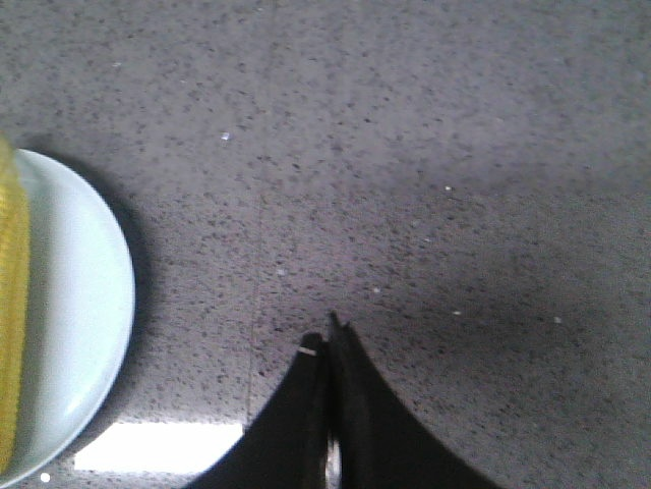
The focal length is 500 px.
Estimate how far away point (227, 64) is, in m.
0.31
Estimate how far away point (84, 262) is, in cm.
28.1
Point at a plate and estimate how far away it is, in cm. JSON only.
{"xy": [82, 285], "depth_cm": 28.0}
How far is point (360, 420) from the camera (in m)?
0.08
